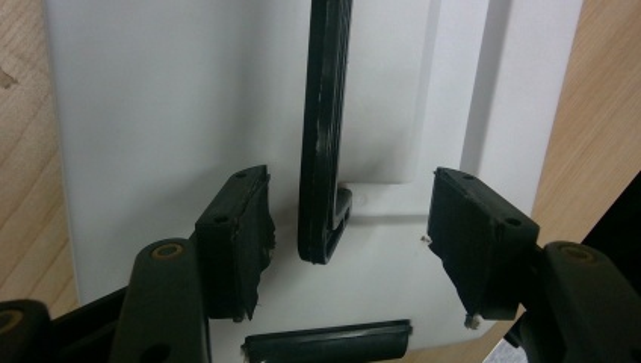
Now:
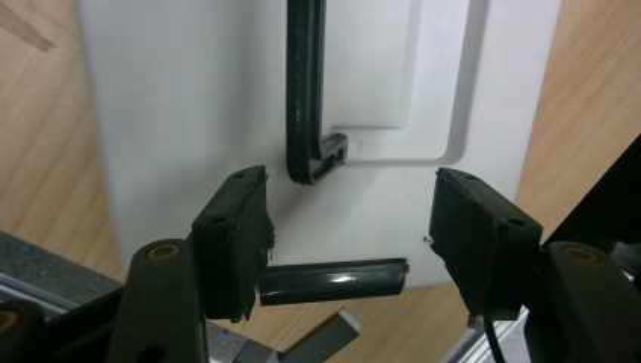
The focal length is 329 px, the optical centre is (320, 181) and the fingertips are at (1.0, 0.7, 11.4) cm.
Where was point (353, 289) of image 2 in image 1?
[350, 355]
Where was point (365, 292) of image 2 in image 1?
[364, 357]
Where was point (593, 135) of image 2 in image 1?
[588, 184]
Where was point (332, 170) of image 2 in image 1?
[340, 235]
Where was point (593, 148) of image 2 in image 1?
[588, 197]
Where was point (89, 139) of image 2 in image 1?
[56, 187]
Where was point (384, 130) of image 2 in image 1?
[391, 185]
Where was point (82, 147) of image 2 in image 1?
[45, 196]
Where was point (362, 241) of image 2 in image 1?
[361, 303]
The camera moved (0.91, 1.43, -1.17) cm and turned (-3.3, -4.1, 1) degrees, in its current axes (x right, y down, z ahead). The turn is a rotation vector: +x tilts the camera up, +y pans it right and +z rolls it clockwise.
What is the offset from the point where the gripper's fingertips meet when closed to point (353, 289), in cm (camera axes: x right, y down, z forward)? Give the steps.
Match in image 1: (350, 355)
Lens distortion: small
Without the rotation = (350, 355) rotated by (3.3, 4.1, -1) degrees = (376, 332)
Shift in y = 332 - 289 = 43 px
Pixels from centre = 332 - 181 = 151 px
Depth = (focal length * move down - pixels from centre * move ahead) / shift = (329 * 1.43 - 151 * (-1.17)) / 43 = (470.47 - (-176.67)) / 43 = 647.14 / 43 = 15.0 cm
Right of the camera = (x - centre x) * depth / focal length = (353 - 320) * 15.0 / 329 = 1.5 cm
Down from the camera = (y - centre y) * depth / focal length = (289 - 181) * 15.0 / 329 = 4.9 cm
From the fingertips = (right, down, depth) - fingertips = (1.5, 4.9, 15.0) - (1.0, 0.7, 11.4) = (0.5, 4.2, 3.6) cm
Between the fingers? no
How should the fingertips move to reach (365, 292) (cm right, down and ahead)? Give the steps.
Match in image 1: (364, 357)
Lens distortion: small
Without the rotation = (364, 357) rotated by (3.3, 4.1, -1) degrees = (390, 334)
Shift in y = 334 - 292 = 42 px
Pixels from centre = 334 - 181 = 153 px
Depth = (focal length * move down - pixels from centre * move ahead) / shift = (329 * 1.43 - 153 * (-1.17)) / 42 = (470.47 - (-179.01)) / 42 = 649.48 / 42 = 15.5 cm
Right of the camera = (x - centre x) * depth / focal length = (365 - 320) * 15.5 / 329 = 2.1 cm
Down from the camera = (y - centre y) * depth / focal length = (292 - 181) * 15.5 / 329 = 5.2 cm
From the fingertips = (right, down, depth) - fingertips = (2.1, 5.2, 15.5) - (1.0, 0.7, 11.4) = (1.1, 4.5, 4.1) cm
Between the fingers? no
